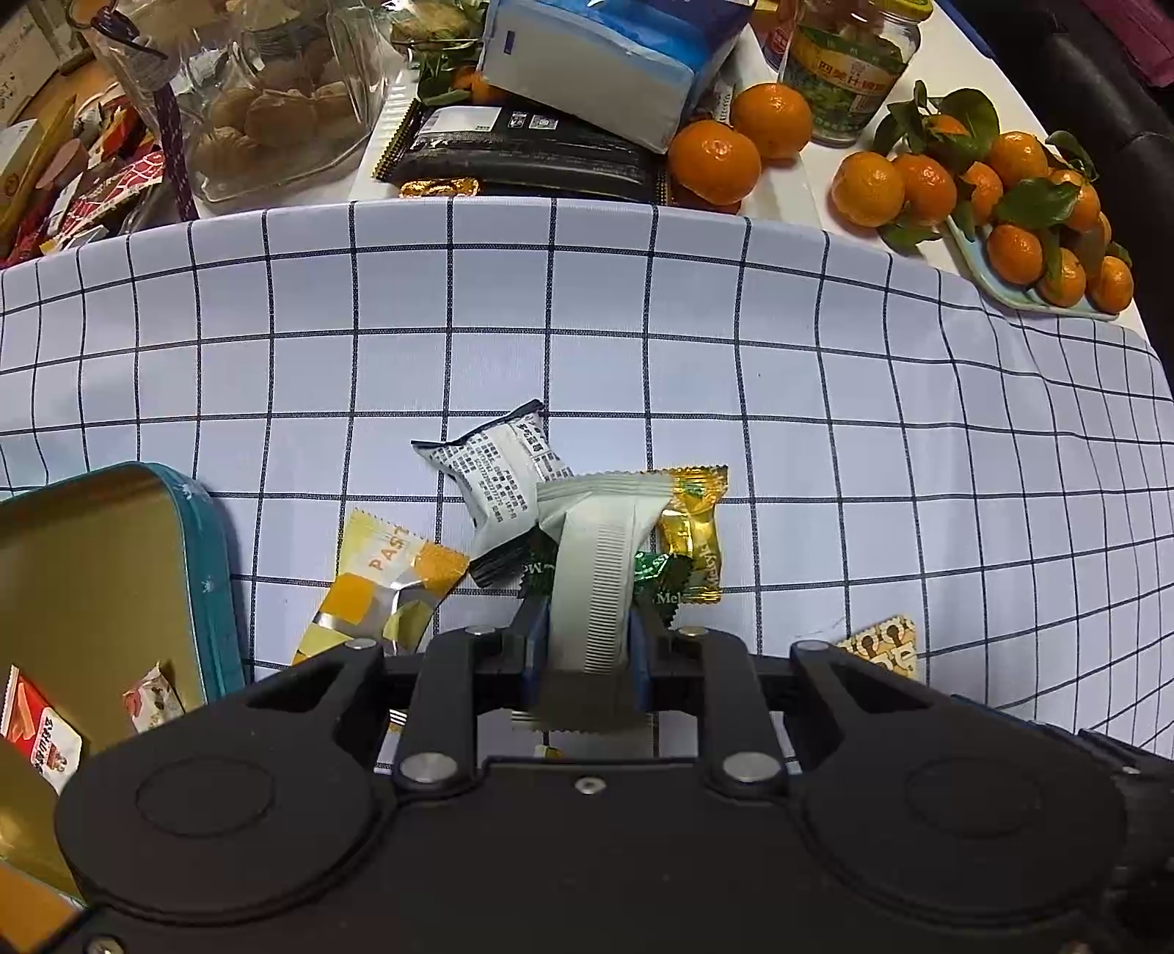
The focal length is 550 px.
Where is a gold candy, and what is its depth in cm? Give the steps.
Location: (687, 525)
Opposite edges: (687, 601), (695, 466)
Size in pixels = √((695 − 687)² + (601 − 466)²) = 135 px
Physical size ≈ 5.0 cm
Distance = focal length × physical size / size in pixels = 550 × 5.0 / 135 = 20.4 cm
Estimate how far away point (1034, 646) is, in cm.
20.3
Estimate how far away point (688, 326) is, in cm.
22.8
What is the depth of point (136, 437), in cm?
19.9
